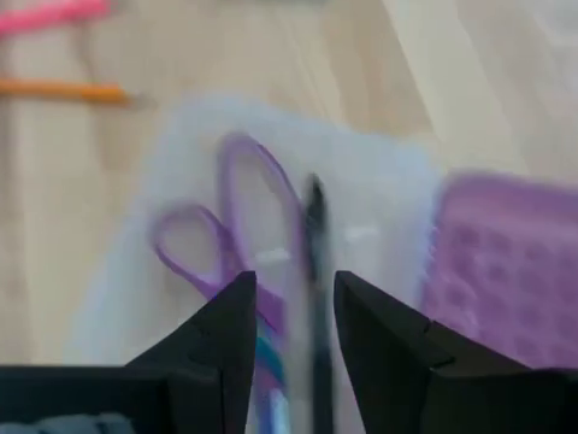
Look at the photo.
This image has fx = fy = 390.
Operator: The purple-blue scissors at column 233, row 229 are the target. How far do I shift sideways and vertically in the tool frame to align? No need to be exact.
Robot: 2 cm to the left, 2 cm down
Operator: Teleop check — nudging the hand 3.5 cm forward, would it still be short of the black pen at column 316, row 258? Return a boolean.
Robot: True
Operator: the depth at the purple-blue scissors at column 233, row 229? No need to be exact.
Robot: 20 cm
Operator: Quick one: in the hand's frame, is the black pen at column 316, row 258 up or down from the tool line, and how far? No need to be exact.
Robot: 3 cm down
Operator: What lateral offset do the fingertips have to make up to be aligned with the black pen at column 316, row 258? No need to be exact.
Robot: 2 cm to the right
